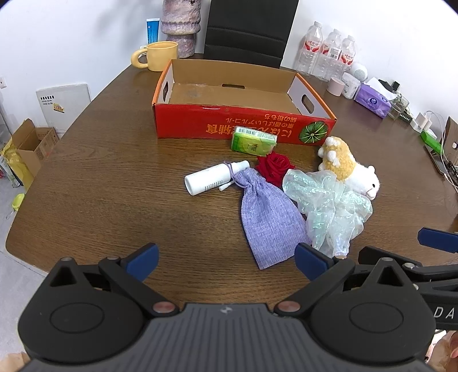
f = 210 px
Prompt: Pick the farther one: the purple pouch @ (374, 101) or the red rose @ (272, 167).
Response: The purple pouch.

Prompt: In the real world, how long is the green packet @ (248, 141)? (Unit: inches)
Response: 2.6 in.

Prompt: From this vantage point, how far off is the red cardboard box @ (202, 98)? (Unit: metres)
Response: 0.454 m.

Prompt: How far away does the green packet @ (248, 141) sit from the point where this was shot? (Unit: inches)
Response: 12.8 in.

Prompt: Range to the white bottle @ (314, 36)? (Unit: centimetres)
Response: 56.0 cm.

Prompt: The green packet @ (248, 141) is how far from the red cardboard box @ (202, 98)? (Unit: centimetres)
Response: 20.7 cm.

